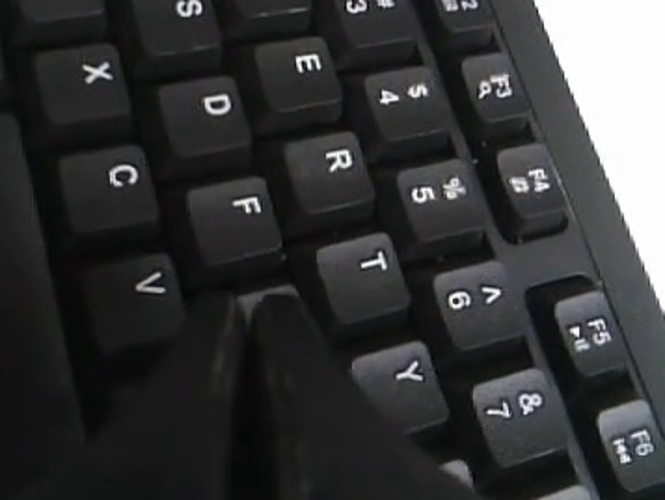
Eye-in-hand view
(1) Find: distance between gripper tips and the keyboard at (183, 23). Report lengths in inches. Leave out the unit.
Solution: 2.8
